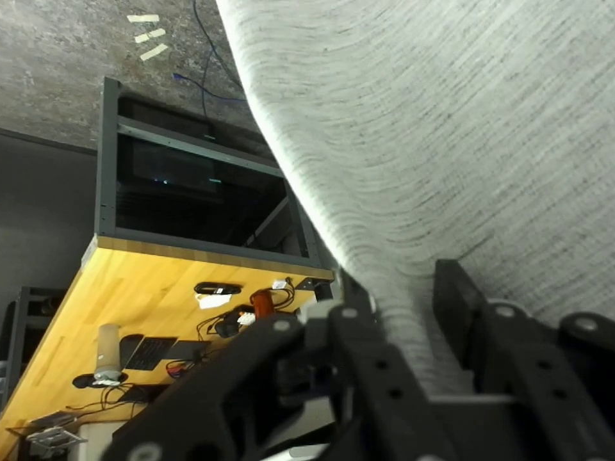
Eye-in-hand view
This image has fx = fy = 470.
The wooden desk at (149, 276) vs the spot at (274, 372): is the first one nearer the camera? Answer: no
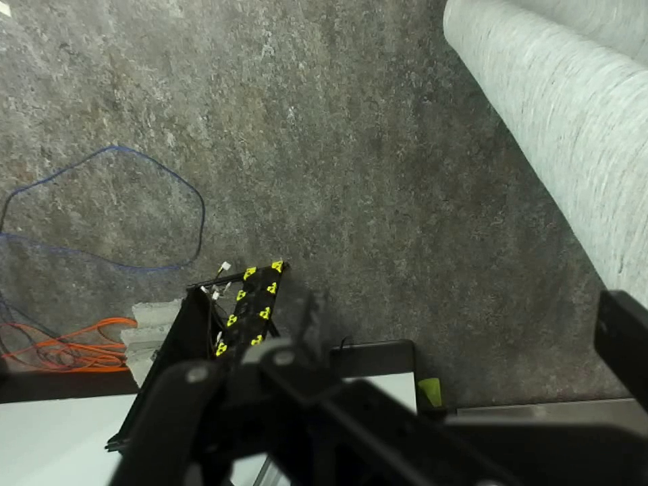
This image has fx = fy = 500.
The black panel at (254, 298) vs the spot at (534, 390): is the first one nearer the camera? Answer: yes
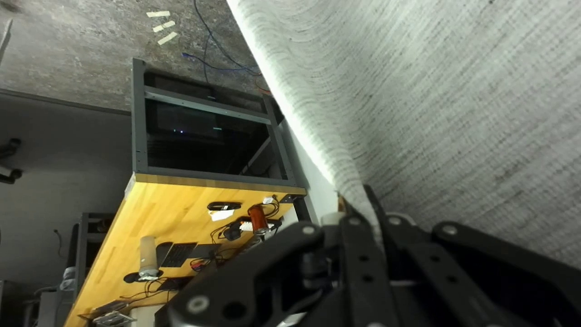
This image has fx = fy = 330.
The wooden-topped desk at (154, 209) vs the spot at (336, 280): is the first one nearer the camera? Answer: no
